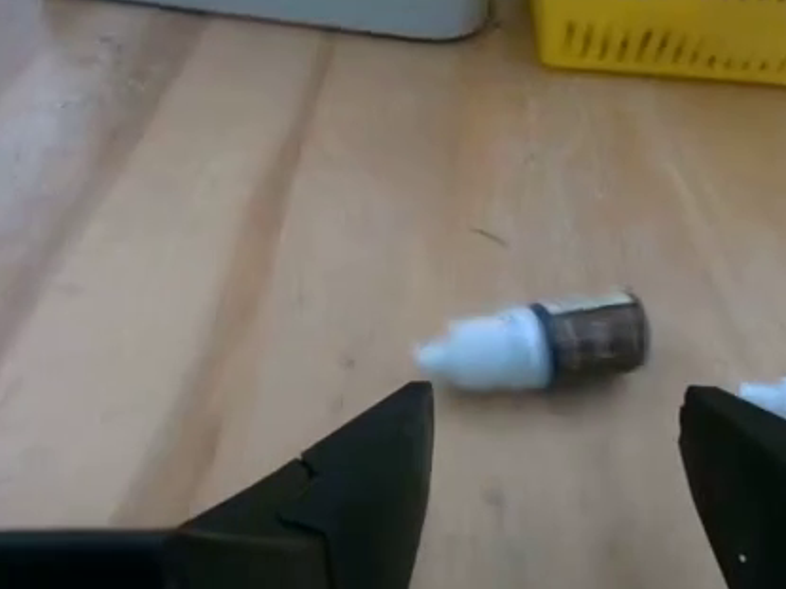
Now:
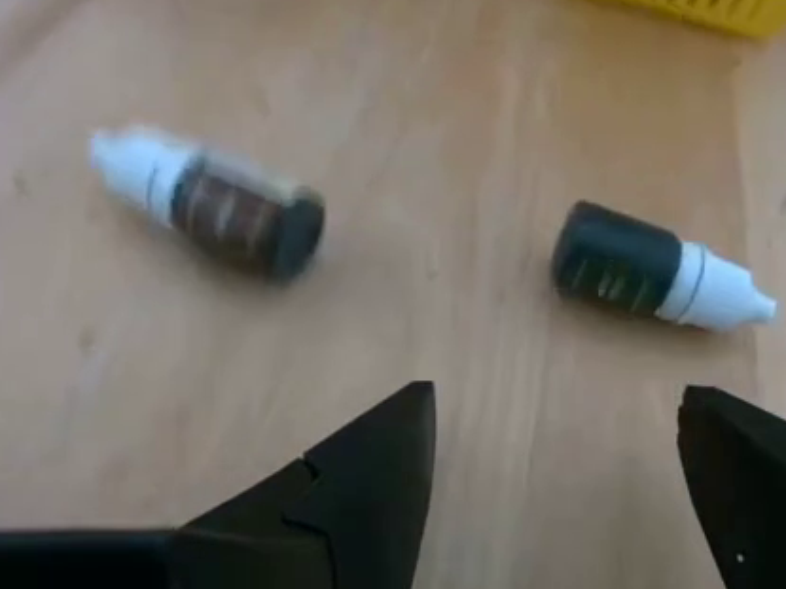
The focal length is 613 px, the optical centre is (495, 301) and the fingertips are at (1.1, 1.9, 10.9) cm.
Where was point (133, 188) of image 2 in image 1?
[496, 365]
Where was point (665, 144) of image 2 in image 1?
out of view
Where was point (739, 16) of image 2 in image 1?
out of view
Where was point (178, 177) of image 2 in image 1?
[537, 330]
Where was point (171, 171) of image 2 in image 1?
[527, 327]
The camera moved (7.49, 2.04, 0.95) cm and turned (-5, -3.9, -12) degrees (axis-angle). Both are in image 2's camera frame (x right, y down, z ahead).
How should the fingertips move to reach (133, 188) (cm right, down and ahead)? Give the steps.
In image 1: (496, 365)
Lens distortion: small
Corrected for the turn = (496, 365) rotated by (5, 3.9, 12) degrees = (530, 315)
Shift in x = 530 − 133 = 397 px
Pixels from centre = 530 − 495 = 35 px
Depth = (focal length × move right − pixels from centre × move ahead) ÷ shift = (613 × 7.49 − 35 × 0.95) ÷ 397 = (4591.37 − 33.25) ÷ 397 = 4558.12 ÷ 397 = 11.5 cm
Right of the camera = (x − centre x) × depth ÷ focal length = (133 − 495) × 11.5 ÷ 613 = -6.8 cm
Down from the camera = (y − centre y) × depth ÷ focal length = (188 − 301) × 11.5 ÷ 613 = -2.1 cm
Offset = (right, down, depth) − fingertips = (-6.8, -2.1, 11.5) − (1.1, 1.9, 10.9) = (-7.9, -4.0, 0.6) cm
Between the fingers? no
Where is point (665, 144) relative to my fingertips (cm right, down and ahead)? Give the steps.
In image 1: out of view, so can't triangulate
Depth by eye ≈ 17.6 cm
Right of the camera = (x − centre x) × depth ÷ focal length = (665 − 495) × 17.6 ÷ 613 = 4.9 cm
Down from the camera = (y − centre y) × depth ÷ focal length = (144 − 301) × 17.6 ÷ 613 = -4.5 cm
Offset = (right, down, depth) − fingertips = (4.9, -4.5, 17.6) − (1.1, 1.9, 10.9) = (3.8, -6.4, 6.7) cm
Between the fingers? no
